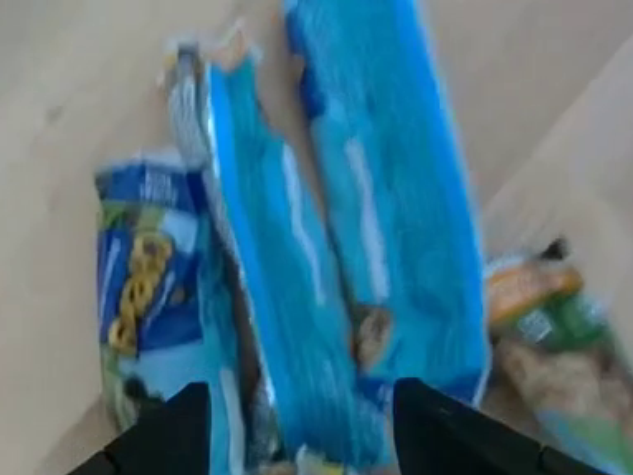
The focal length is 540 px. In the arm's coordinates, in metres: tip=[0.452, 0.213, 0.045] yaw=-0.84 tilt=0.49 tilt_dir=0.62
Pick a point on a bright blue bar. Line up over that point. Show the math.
Bright blue bar: at (270, 355)
Where the gripper would land: (286, 394)
Gap right in the image ≈ -0.004 m
Gap up in the image ≈ 0.009 m
Image right, in the arm's axes = (cos(yaw), sin(yaw)) = (cos(-0.84), sin(-0.84)) = (0.667, -0.745)
Image up, in the arm's axes = (-sin(yaw), cos(yaw)) = (0.745, 0.667)
Move = gap right * image right + gap up * image up = -0.004 * (0.667, -0.745) + 0.009 * (0.745, 0.667) = (0.004, 0.009) m
Goal = tip + move = (0.452, 0.213) + (0.004, 0.009) = (0.456, 0.222) m
Length of the move = sqrt(0.004^2 + 0.009^2) = 0.010 m
Lined up already (within 0.02 m)? 0.010 < 0.02, so yes
